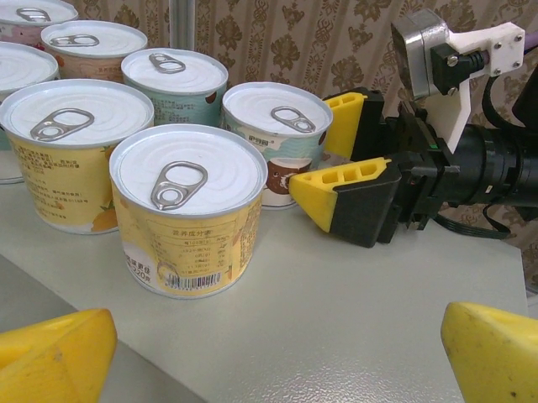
<question>How far to the side of the end effector does the teal tin @ (183, 81) lie? Answer in m.</question>
<answer>0.065 m to the left</answer>
<question>how far is the hand from the pink-labelled tin @ (23, 17) at the finger tips
Answer in m.</question>
<answer>0.320 m</answer>
<question>What lateral offset separates the yellow-label tin @ (189, 180) from the gripper's fingertips? Answer in m.</question>
<answer>0.041 m to the left</answer>
<question>Distance from the jaw tips to the teal tin @ (183, 81) along the approach axis? Answer in m.</question>
<answer>0.175 m</answer>
